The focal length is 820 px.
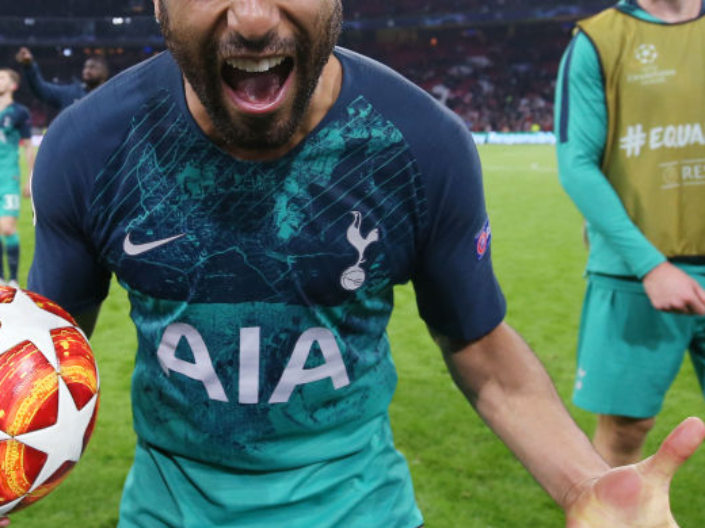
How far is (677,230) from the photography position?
113 inches

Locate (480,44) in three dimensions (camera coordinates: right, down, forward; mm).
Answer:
(7106, -12455, 46684)

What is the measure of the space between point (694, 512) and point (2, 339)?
321 cm

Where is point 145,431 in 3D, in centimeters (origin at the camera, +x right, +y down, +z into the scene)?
(-43, 35, 167)

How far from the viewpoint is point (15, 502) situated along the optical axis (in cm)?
149

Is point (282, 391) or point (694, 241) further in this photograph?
point (694, 241)

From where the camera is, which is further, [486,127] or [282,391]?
[486,127]

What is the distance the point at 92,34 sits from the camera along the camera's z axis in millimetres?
44771

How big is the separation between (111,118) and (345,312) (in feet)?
1.94

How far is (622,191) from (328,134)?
70.2 inches

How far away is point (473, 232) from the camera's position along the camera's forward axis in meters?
1.66

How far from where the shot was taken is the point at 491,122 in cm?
4064

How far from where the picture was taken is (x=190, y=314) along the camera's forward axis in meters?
1.53

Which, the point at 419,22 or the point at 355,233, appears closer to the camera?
the point at 355,233

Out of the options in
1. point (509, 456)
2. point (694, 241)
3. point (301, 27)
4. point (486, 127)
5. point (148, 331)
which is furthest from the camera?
point (486, 127)

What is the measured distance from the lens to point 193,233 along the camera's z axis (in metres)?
1.51

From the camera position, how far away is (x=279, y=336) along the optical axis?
1.53 m

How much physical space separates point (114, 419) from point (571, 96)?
309 cm

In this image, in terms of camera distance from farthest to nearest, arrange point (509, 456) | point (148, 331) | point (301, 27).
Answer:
1. point (509, 456)
2. point (148, 331)
3. point (301, 27)

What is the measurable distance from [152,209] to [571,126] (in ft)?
6.22

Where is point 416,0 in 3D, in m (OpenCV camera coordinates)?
(3.46, -14.53, 45.04)

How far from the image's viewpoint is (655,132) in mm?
2935

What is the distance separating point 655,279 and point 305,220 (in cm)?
154
